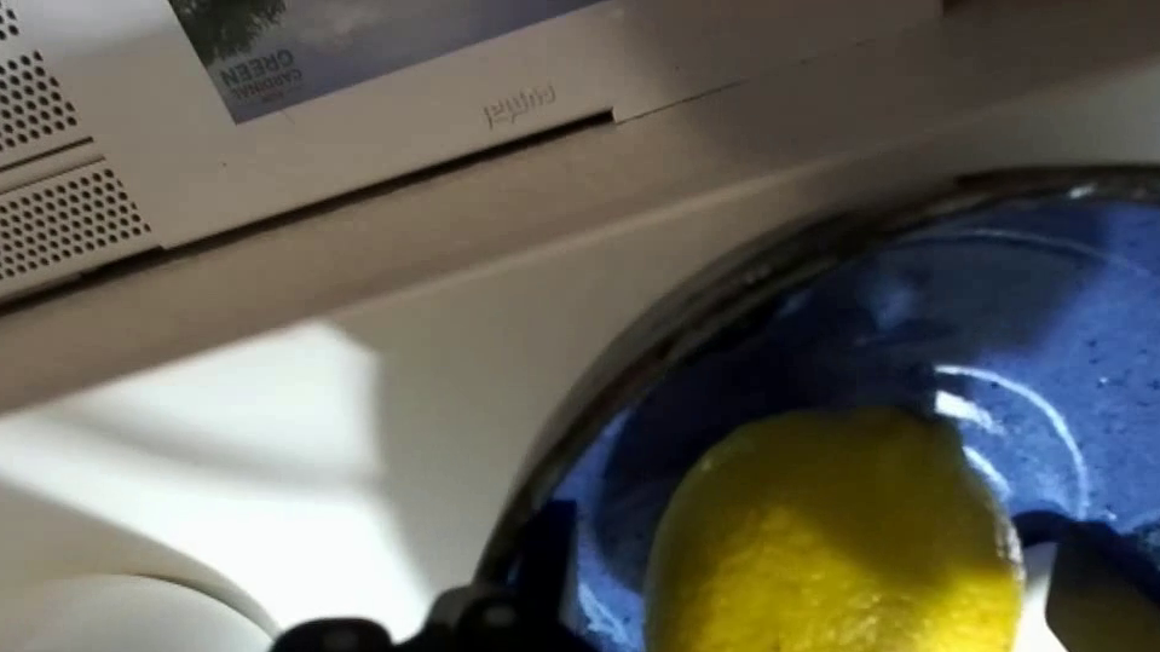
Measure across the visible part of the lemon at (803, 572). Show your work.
Real size ≈ 6.6 cm
Opposite edges: (648, 574), (1019, 571)
Size in pixels = √((1019 − 648)² + (574 − 571)²) = 371 px
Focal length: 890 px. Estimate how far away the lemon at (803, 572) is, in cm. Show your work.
Depth = focal length × real size ÷ size in pixels = 890 × 6.6 ÷ 371 = 15.8 cm
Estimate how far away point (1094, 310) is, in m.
0.170
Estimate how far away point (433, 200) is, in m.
0.301
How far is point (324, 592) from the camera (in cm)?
22.4
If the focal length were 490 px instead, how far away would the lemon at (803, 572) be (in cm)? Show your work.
Depth = focal length × real size ÷ size in pixels = 490 × 6.6 ÷ 371 = 8.7 cm
